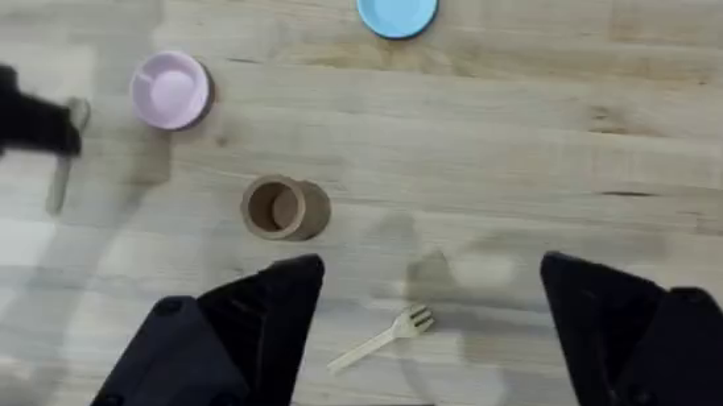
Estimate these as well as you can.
(1) Judging by the image, how wide do you think the pink plate is? Measure in cm. It may not be in the frame, in which case answer "not visible".
Solution: 8.4
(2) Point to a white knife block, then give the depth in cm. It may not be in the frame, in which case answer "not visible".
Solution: not visible
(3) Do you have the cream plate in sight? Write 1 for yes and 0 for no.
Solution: 0
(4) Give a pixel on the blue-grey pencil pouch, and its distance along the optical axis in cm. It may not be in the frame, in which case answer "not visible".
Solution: not visible
(5) Find a fork. Give the pixel, then the depth in cm. It may not be in the frame, in which case answer "not visible".
Solution: (383, 338), 46.7 cm
(6) Find the cup. Give the pixel, then the depth in cm. It may not be in the frame, in which case answer "not visible".
Solution: (275, 208), 46.0 cm
